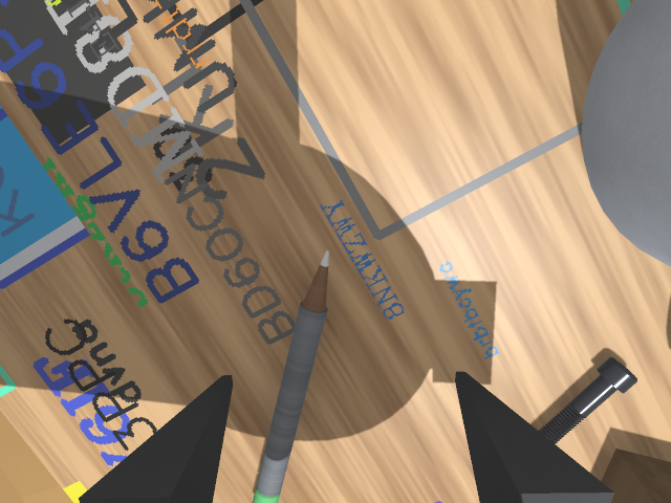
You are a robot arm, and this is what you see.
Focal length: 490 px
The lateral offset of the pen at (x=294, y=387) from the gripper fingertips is 1.5cm to the left.
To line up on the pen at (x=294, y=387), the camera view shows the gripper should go down.
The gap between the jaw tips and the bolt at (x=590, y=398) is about 7.3cm.
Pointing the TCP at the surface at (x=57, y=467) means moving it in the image down.
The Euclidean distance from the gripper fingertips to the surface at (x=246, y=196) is 5.9cm.
